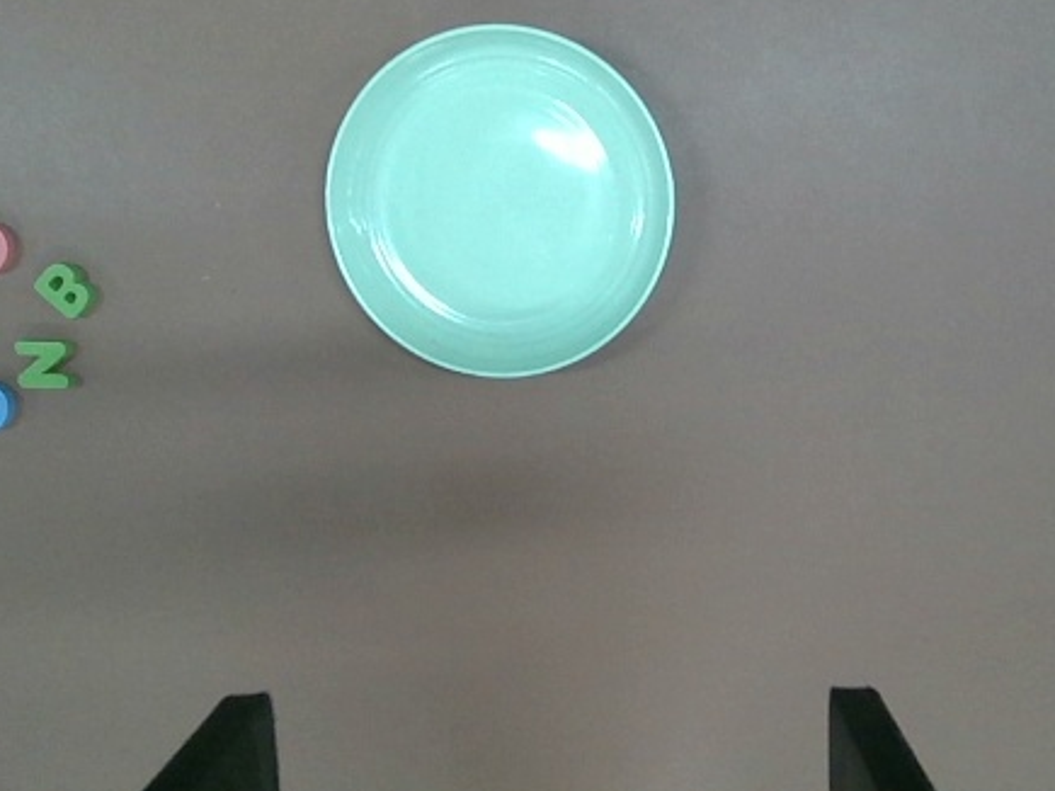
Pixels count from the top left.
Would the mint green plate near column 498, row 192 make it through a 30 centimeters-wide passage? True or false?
True
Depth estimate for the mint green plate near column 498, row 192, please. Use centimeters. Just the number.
55.3
